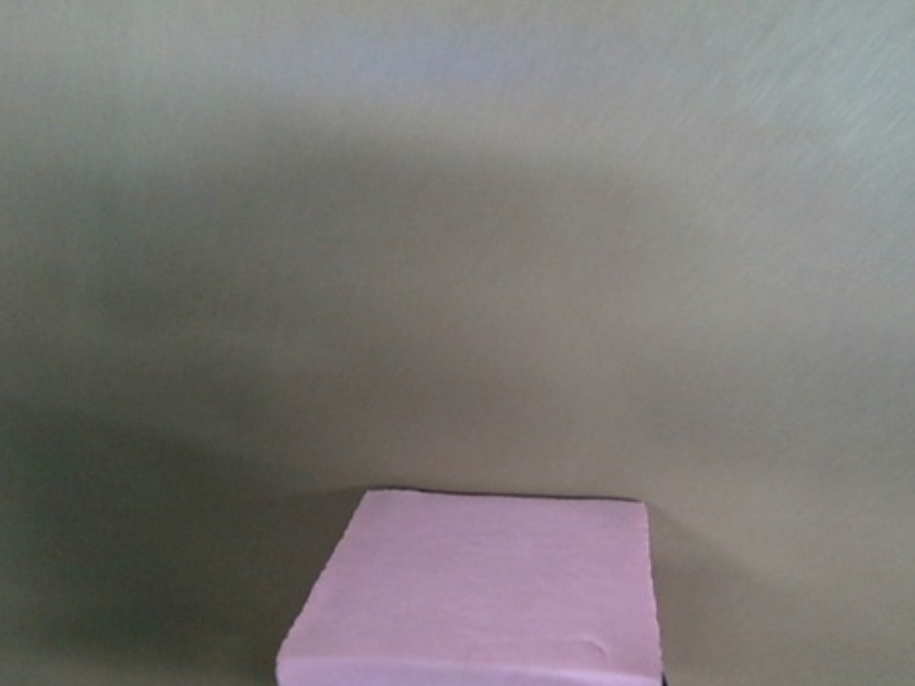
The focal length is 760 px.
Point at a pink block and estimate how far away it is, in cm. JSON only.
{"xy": [469, 669], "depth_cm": 11.4}
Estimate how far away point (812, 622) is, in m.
0.177
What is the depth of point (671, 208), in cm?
14.9
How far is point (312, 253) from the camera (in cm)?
15.6
